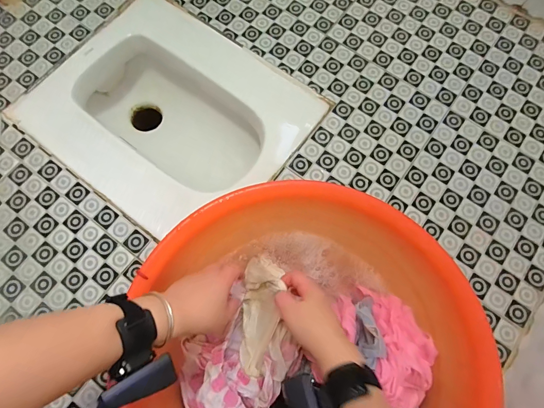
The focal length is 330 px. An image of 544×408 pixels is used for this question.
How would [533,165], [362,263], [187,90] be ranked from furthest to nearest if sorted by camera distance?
[187,90], [533,165], [362,263]

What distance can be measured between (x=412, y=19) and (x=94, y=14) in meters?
0.717

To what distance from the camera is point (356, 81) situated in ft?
2.307

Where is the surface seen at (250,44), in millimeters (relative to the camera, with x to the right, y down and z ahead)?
(-49, -348, 724)

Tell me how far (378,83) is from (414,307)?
17.78 inches

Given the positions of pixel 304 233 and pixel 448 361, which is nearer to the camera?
pixel 448 361

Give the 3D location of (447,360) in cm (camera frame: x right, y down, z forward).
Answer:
(24.5, 22.1, 47.2)

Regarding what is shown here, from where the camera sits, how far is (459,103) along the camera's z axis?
2.297ft

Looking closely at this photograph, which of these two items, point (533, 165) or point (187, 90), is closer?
point (533, 165)

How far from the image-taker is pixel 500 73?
72.6 cm

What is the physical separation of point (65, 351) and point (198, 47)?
63.7 centimetres

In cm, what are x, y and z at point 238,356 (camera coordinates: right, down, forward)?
(-5.2, 23.3, 50.3)

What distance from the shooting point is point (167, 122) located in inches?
33.88

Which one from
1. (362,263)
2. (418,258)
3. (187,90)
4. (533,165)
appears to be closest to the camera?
(418,258)

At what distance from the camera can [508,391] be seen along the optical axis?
0.517 m

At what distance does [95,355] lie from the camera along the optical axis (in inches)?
10.83

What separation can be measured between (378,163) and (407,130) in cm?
9.9

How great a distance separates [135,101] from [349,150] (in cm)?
56.0

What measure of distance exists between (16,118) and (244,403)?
69.1 centimetres

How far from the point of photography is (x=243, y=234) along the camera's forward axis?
0.552 metres

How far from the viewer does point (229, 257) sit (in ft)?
1.837

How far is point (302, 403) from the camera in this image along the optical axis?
346 mm

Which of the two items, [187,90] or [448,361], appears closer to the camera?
[448,361]
